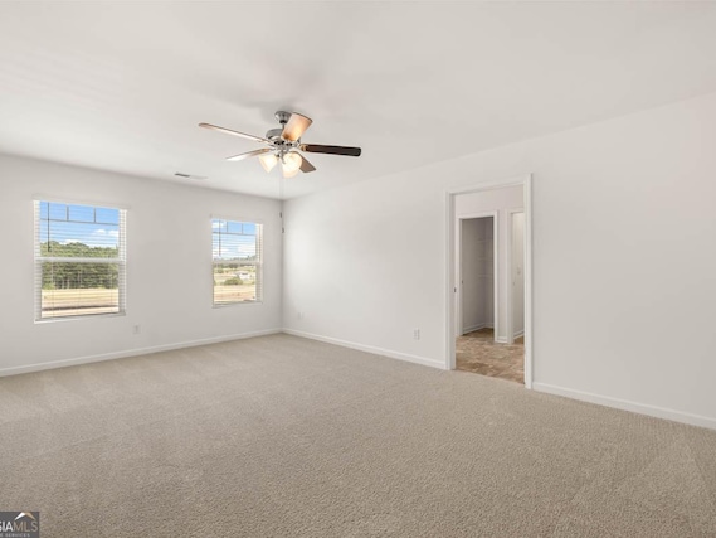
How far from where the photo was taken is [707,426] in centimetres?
270

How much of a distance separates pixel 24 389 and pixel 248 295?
3.24 meters

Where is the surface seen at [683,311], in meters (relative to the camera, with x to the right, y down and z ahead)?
(2.59, 0.34, 2.82)

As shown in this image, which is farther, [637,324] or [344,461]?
[637,324]

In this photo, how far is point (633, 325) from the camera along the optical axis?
305 cm

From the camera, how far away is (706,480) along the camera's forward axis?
2.05 metres

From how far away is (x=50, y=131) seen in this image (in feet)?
11.4

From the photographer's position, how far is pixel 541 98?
2784 millimetres

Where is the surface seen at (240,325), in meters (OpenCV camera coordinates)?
(-2.04, 0.99, 6.30)

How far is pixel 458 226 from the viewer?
20.5ft

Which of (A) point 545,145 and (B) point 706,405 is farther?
(A) point 545,145

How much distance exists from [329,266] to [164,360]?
106 inches

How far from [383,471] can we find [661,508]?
4.78ft

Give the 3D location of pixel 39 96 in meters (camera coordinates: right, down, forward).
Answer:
(-2.42, -1.31, 2.77)

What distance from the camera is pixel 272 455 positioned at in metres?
2.42

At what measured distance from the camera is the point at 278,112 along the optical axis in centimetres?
293

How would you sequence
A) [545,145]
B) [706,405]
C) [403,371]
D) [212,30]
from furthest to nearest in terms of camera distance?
1. [403,371]
2. [545,145]
3. [706,405]
4. [212,30]

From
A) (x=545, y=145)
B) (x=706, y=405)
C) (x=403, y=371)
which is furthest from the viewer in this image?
(x=403, y=371)

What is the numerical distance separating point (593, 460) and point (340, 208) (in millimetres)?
4461

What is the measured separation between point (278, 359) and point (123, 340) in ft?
7.30

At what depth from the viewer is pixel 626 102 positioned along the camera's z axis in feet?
9.30

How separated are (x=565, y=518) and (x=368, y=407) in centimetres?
172

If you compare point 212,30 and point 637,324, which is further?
point 637,324
